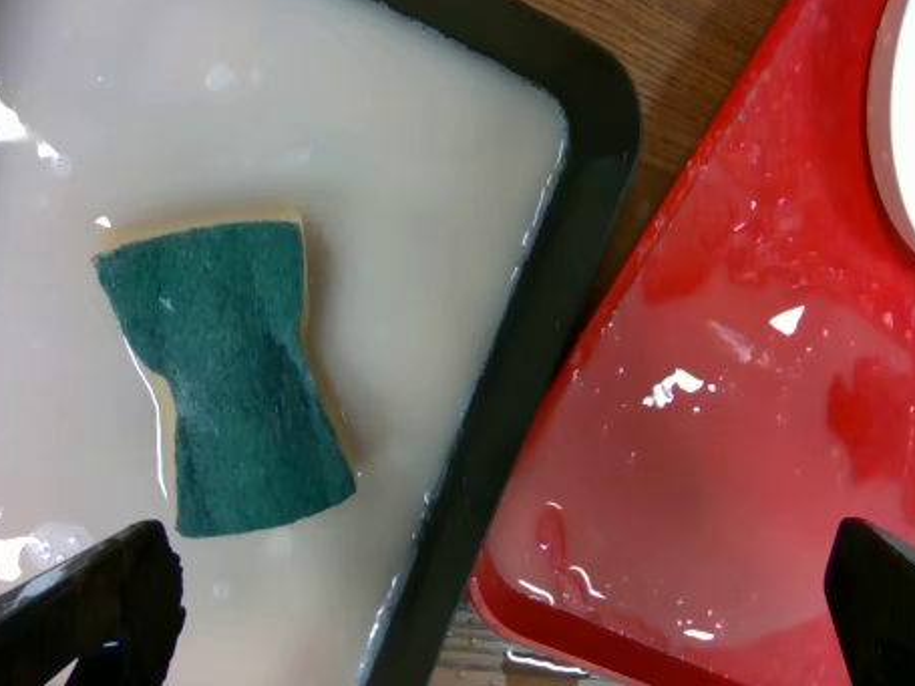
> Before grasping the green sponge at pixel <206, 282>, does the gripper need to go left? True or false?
true
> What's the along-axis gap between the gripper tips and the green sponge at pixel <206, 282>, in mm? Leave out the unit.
93
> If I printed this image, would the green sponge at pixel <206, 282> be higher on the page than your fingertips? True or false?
true
